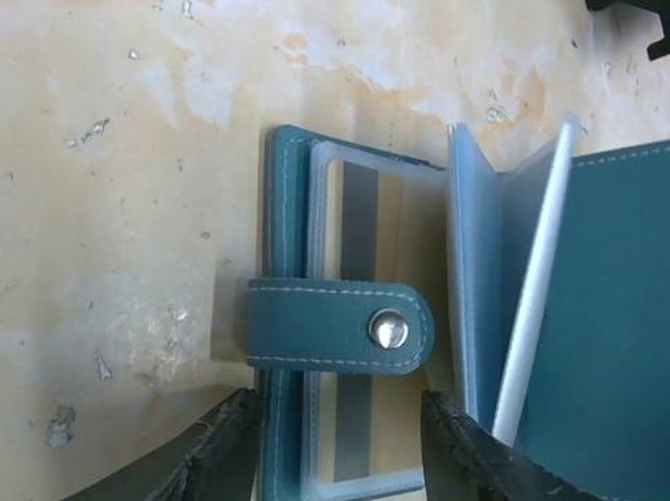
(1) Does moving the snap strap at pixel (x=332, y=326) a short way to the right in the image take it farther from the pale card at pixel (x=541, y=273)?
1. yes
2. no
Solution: 2
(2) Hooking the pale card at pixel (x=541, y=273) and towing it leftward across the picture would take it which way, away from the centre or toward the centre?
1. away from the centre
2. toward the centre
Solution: 2
